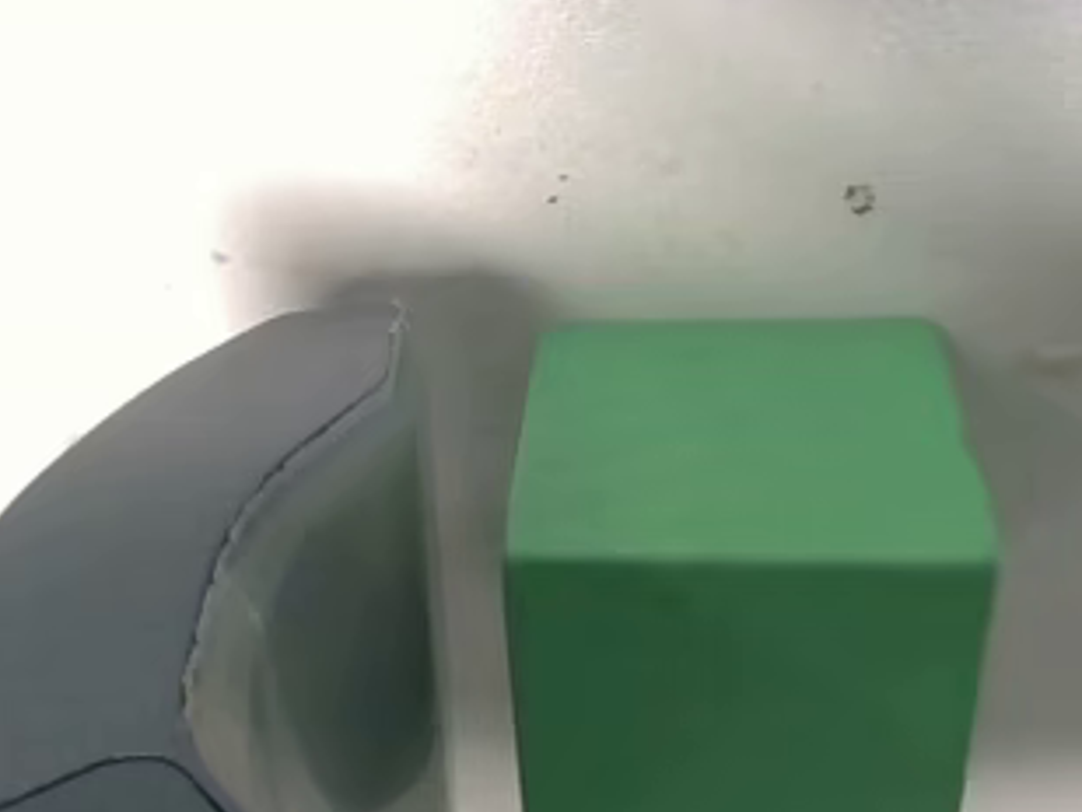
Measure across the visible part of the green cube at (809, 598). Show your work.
Physical span ≈ 3.7 cm
Endpoints: (507, 563), (987, 619)
Span in pixels = √((987 − 507)² + (619 − 563)²) = 483 px
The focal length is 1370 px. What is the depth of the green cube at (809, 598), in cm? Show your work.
Depth = focal length × physical span / span in pixels = 1370 × 3.7 / 483 = 10.5 cm
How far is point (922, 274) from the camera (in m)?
0.134
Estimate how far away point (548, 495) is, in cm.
11.4
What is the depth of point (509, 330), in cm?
14.5
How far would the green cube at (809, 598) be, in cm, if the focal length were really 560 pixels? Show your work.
Depth = focal length × physical span / span in pixels = 560 × 3.7 / 483 = 4.3 cm
